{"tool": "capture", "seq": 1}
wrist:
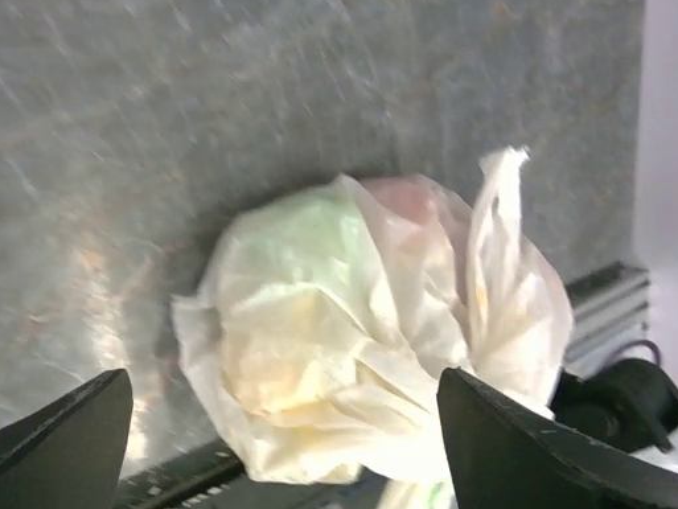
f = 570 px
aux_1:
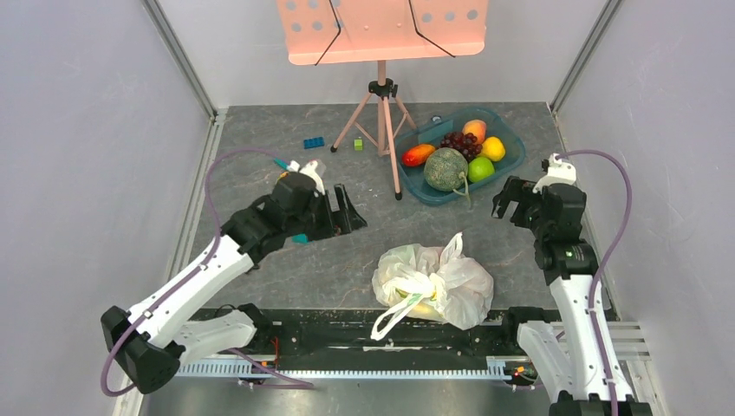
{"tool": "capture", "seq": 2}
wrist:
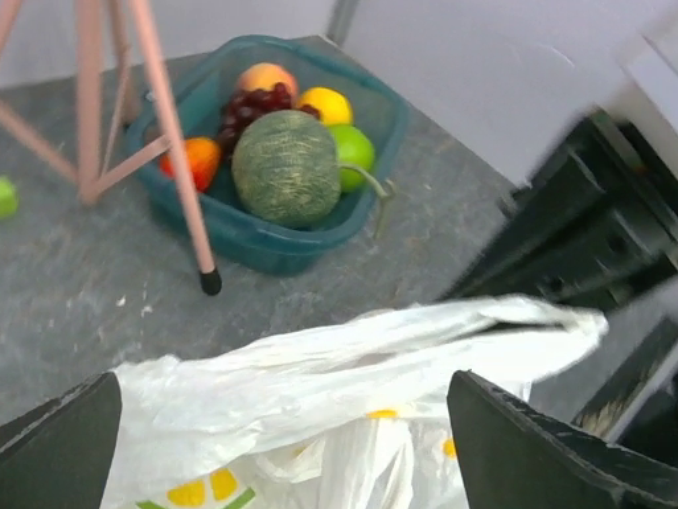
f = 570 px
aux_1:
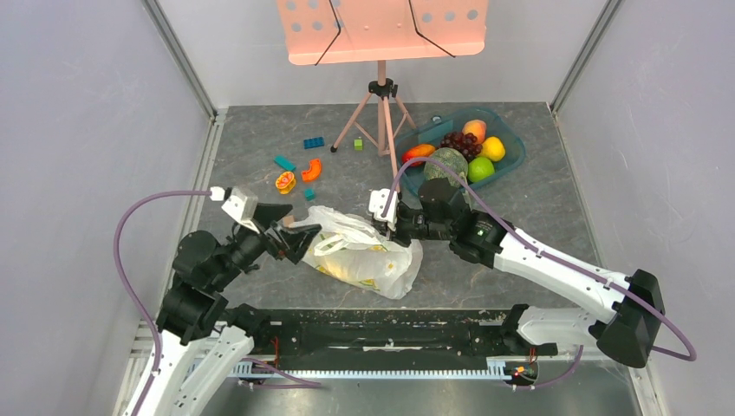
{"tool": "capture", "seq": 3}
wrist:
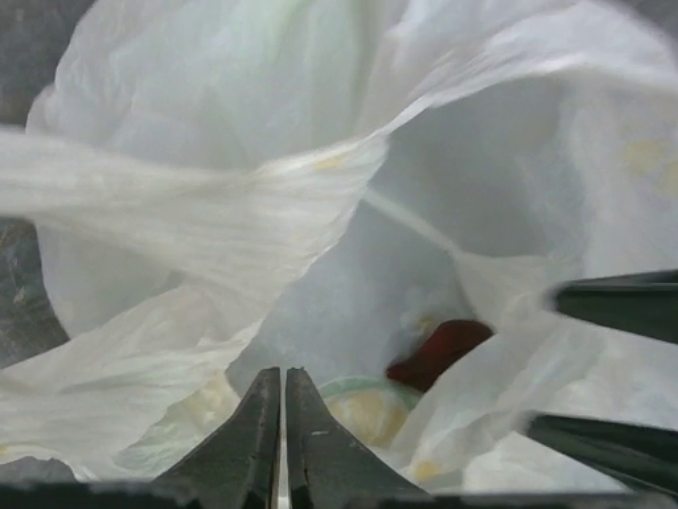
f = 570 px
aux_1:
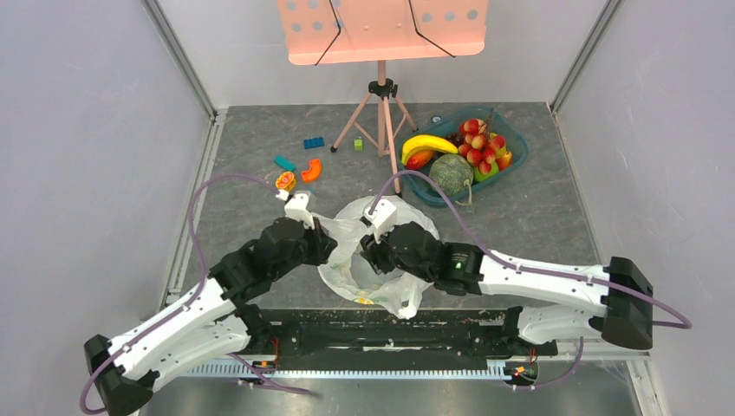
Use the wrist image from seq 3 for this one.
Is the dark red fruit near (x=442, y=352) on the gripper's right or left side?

right

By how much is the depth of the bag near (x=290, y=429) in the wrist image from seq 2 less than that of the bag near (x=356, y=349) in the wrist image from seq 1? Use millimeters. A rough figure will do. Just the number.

84

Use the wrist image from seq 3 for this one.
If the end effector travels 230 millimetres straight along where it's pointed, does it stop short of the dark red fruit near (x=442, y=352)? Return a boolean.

False

